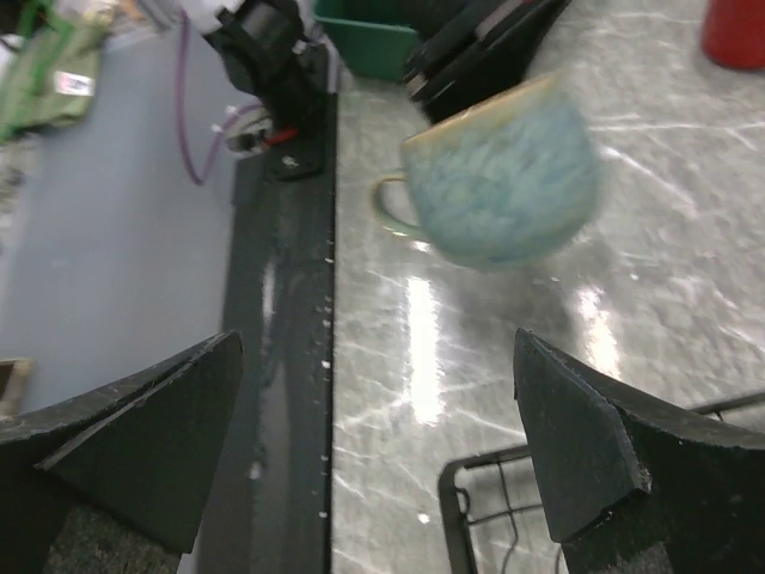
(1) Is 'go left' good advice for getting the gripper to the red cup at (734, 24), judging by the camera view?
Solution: no
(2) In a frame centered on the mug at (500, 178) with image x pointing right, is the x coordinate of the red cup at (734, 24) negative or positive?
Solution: positive
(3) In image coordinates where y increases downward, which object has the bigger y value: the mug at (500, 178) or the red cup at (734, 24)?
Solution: the mug
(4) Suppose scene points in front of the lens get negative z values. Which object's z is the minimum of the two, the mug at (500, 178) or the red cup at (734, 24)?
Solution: the red cup
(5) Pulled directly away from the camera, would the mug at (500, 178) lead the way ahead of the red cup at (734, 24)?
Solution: no
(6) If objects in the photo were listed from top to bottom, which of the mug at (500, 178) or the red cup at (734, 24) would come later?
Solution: the mug
